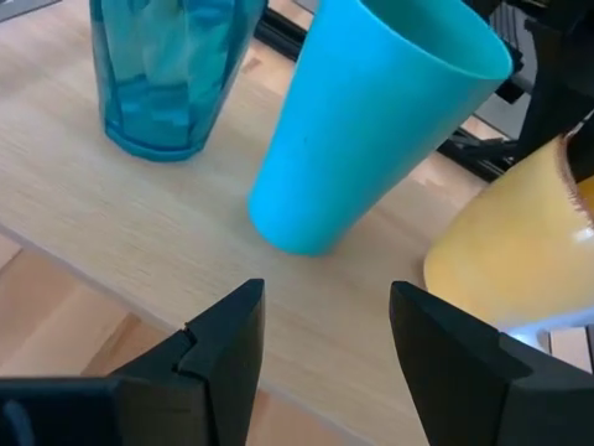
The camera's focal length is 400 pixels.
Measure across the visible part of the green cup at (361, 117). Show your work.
Physical size: about 6.8 cm
Edge pixels: (300, 53), (412, 169)
Size in the image = sqrt((412 - 300)^2 + (169 - 53)^2) = 161 px
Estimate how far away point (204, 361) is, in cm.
6.3
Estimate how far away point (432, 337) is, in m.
0.081
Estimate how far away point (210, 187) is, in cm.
23.2
